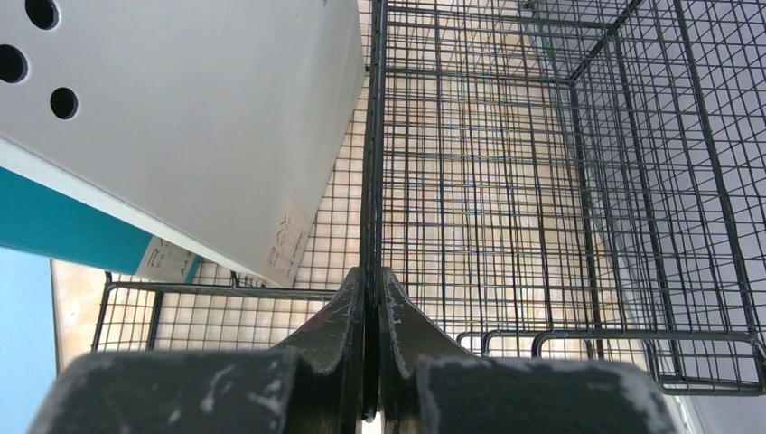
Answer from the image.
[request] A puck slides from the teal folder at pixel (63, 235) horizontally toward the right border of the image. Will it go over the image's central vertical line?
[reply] Yes.
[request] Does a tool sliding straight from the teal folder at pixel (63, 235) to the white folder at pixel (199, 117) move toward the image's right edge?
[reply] Yes.
